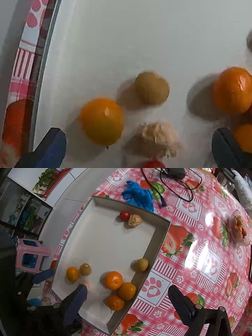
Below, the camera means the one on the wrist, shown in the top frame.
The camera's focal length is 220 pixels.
Ignore everything else; how wide is the yellow-orange fruit at pixel (102,122)? Answer in cm.
Answer: Roughly 3.7 cm
Let me know the depth of the yellow-orange fruit at pixel (102,122). Answer in cm.
Answer: Roughly 15.8 cm
check: width of the brownish-yellow fruit at pixel (151,88) < 1 cm? (yes/no)
Answer: No
camera to the brownish-yellow fruit at pixel (151,88) distance pls
Answer in cm.
Answer: Roughly 16.6 cm
